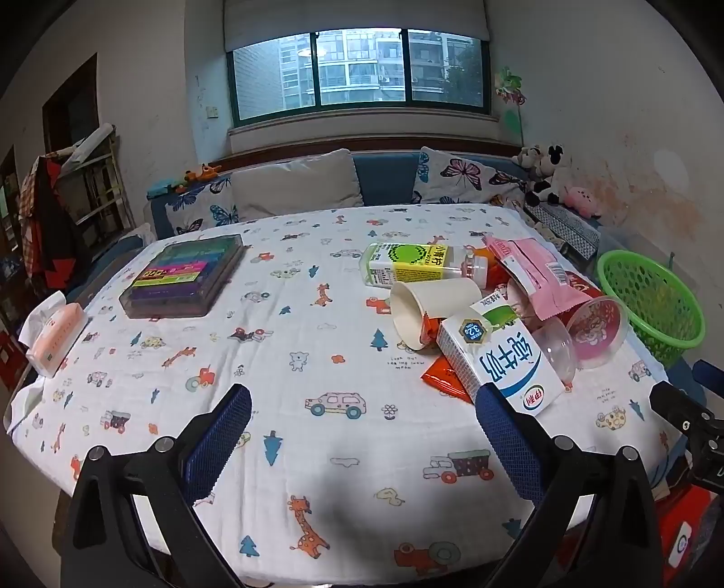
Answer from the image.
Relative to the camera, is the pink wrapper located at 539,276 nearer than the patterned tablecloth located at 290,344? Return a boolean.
True
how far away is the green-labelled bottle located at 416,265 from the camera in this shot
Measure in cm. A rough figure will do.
Maybe 33cm.
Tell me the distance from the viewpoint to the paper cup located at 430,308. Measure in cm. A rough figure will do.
That's 25cm.
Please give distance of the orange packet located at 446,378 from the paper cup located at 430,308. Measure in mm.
I get 66mm.
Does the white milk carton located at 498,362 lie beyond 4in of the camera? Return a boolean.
True
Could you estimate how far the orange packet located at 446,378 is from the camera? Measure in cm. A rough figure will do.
Around 24cm.
